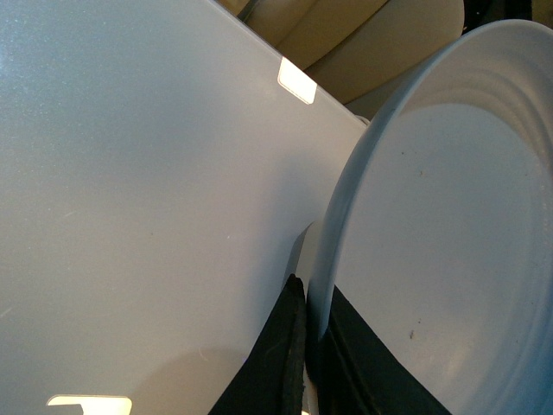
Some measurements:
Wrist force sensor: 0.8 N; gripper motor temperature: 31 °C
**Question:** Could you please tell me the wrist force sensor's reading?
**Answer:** It reads 0.8 N.

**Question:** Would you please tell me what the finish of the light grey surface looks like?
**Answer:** It looks smooth and slightly glossy, with a few small pale marks.

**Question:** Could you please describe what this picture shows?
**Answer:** A close-up view shows dark gripper fingers at the rim of a pale, round dish-like object above a smooth, light grey surface, with some beige shapes in the background.

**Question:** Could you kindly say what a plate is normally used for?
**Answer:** A plate is normally used for holding or serving food.

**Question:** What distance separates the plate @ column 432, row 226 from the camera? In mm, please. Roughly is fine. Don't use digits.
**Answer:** one hundred thirty-nine millimetres

